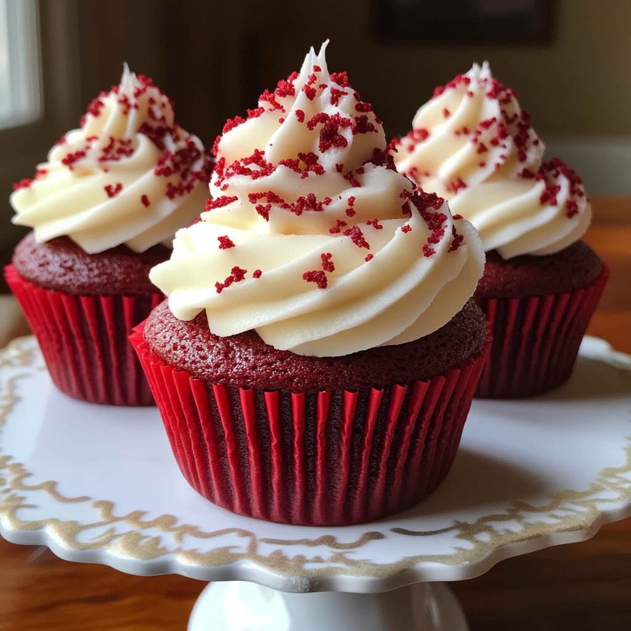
**Question:** how wide would u say the cupcake at (314, 318) is
Measure in mm.
**Answer:** Probably around 65 mm.

**Question:** What's the grasp width for the cream cheese frosting at (319, 230)? Measure in mm.
**Answer:** Around 54 mm, I'd say.

**Question:** How far is the cupcake at (314, 318) from where the picture was taken? Measure in mm.
**Answer:** 214 mm from the camera.

**Question:** depth from camera for the red cupcake liner at (312, 442)
Measure in mm.
**Answer:** Looks like 223 mm.

**Question:** How far off is the cream cheese frosting at (319, 230) from whoever took this picture? Measure in mm.
**Answer:** Around 223 mm.

**Question:** Give an estimate of the overall length of the cupcake at (314, 318). Measure in mm.
**Answer:** Looks like 91 mm.

